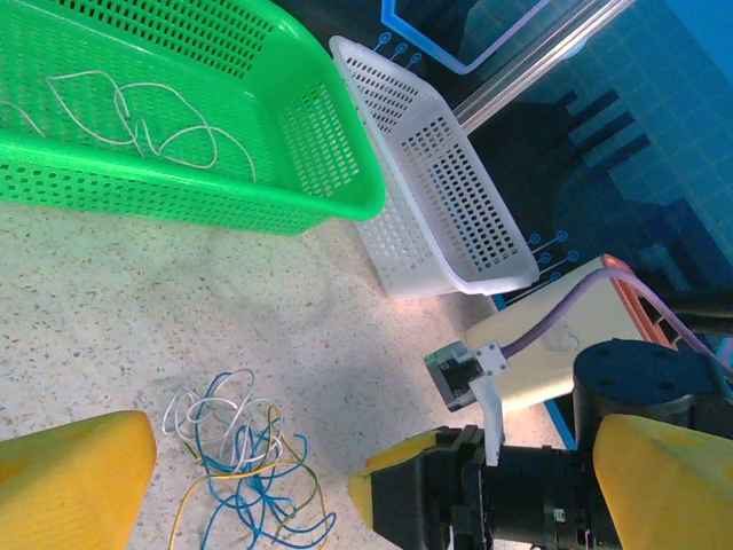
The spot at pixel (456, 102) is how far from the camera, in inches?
About 30.8in

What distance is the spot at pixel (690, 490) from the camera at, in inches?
About 2.6in

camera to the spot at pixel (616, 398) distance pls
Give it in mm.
About 215mm

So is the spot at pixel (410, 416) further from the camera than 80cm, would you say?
No

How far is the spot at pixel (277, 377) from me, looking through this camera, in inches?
About 14.4in

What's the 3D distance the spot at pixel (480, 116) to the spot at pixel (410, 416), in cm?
About 56.3cm

